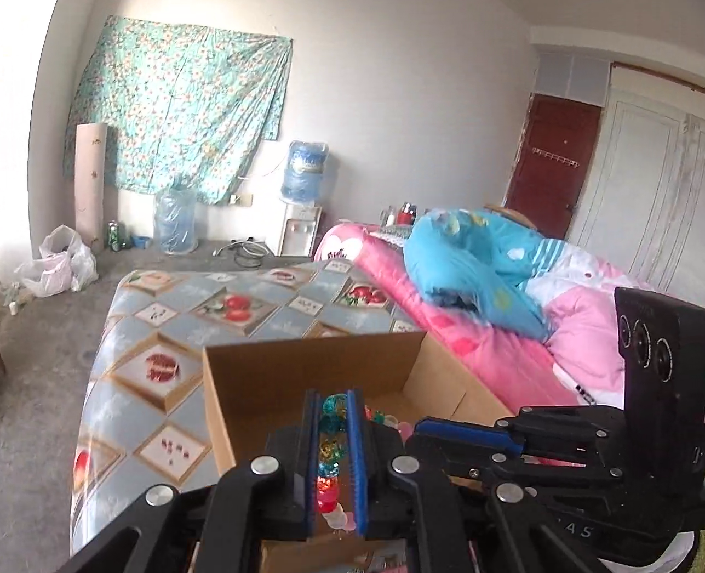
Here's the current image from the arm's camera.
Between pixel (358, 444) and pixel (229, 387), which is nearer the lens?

pixel (358, 444)

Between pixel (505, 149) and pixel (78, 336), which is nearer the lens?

pixel (78, 336)

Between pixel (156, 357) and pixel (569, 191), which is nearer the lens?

pixel (156, 357)

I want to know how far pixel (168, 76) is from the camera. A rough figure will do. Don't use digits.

fifty-nine inches

